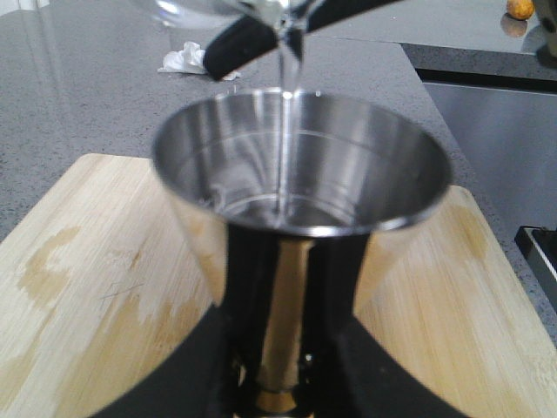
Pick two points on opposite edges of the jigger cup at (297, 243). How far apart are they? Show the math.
Physical span ≈ 3.8 cm
Endpoints: (205, 274), (441, 197)
Apparent span = √((441 − 205)² + (274 − 197)²) = 248 px
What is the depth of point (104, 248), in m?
0.229
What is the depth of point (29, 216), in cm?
24.6
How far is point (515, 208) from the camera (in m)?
0.832
